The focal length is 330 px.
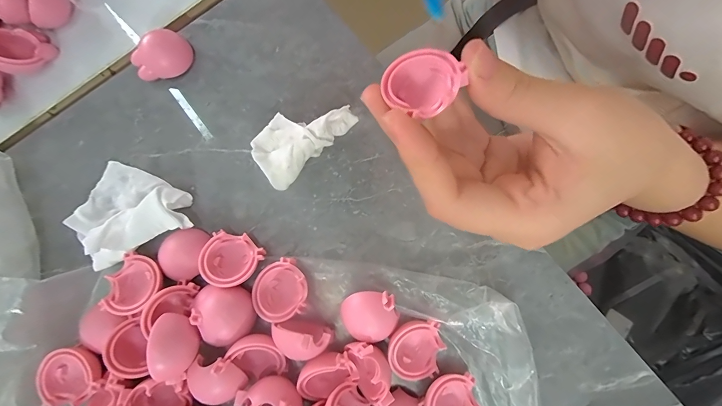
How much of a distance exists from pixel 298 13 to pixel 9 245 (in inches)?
8.15

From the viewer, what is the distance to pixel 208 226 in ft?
0.633

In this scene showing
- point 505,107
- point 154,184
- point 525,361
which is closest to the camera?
point 505,107

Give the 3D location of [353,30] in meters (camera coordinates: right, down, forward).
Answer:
(-0.004, -0.107, 0.209)

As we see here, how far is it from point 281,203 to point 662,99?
0.977ft

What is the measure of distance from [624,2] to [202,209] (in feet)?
0.909

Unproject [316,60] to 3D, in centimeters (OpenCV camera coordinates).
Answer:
(-2.8, -8.9, 20.9)

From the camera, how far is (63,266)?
0.626ft

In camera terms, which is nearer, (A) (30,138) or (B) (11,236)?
(B) (11,236)

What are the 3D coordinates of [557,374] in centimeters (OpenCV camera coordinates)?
(10.3, 9.0, 17.5)

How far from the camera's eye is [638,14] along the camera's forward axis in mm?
196

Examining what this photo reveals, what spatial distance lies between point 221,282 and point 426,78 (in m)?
0.137

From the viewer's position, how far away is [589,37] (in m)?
0.247

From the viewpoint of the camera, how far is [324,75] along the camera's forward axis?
0.207 meters

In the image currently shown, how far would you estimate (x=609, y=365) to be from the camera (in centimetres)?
17.5

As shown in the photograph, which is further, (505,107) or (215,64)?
(215,64)

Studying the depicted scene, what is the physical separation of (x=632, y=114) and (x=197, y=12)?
9.77 inches

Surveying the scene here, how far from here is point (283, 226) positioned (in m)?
0.192

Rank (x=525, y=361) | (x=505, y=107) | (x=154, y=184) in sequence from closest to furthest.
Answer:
(x=505, y=107) < (x=525, y=361) < (x=154, y=184)

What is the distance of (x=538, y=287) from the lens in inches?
7.21

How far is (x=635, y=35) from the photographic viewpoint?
206 millimetres

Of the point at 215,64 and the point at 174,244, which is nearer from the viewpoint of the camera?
the point at 174,244

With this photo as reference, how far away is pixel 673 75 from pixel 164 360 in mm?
322
